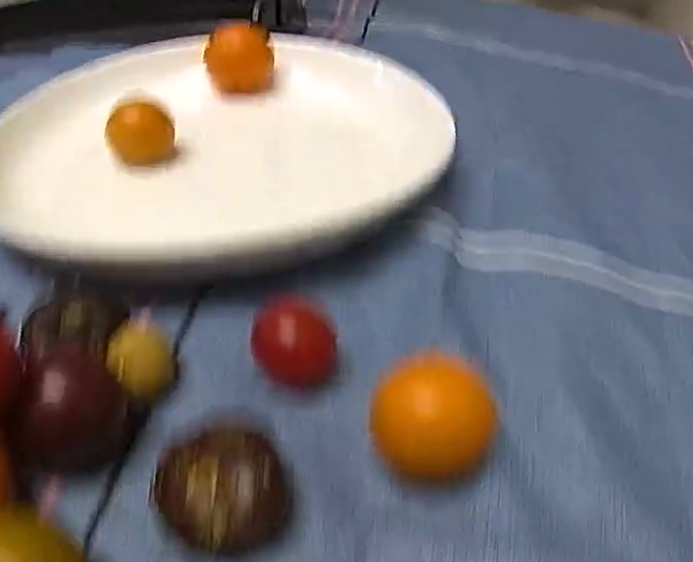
Looking at this photo, is the orange tangerine at (239, 58) or pixel (595, 314) farther from where the picture was taken?
=> The orange tangerine at (239, 58), I'd say.
From where this photo was taken, how far away is pixel (511, 546) in millimetres?
=> It's 171 millimetres away.
Check: pixel (415, 372) nearer than 280 millimetres to camera? Reply YES or NO.
=> YES
How much is the distance from pixel (511, 546) to the orange tangerine at (239, 58) in millimetres?
=> Just about 324 millimetres.
